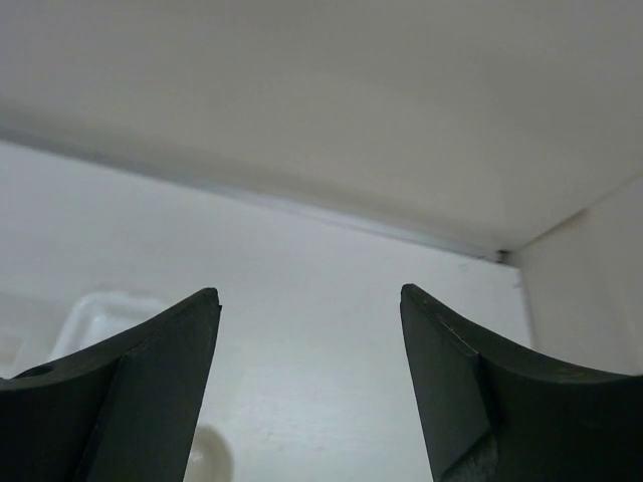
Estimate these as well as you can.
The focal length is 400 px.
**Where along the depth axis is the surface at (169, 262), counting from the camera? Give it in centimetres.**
It's roughly 47.5 centimetres from the lens.

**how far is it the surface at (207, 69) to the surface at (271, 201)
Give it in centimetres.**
Around 20.6 centimetres.

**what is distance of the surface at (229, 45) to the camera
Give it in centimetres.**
Depth: 38.6 centimetres.

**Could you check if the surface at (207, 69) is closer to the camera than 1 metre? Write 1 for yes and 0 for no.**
1

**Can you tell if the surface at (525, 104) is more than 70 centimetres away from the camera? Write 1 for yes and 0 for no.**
0

